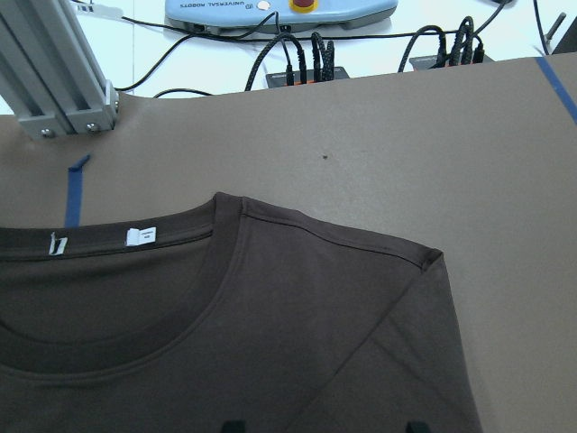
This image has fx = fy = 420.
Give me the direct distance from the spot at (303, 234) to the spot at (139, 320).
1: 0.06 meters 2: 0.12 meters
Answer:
2
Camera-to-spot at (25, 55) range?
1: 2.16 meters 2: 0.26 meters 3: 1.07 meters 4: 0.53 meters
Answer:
2
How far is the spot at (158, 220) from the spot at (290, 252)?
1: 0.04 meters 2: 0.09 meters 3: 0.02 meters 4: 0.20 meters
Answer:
2
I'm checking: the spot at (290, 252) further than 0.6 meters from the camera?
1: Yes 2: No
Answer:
2
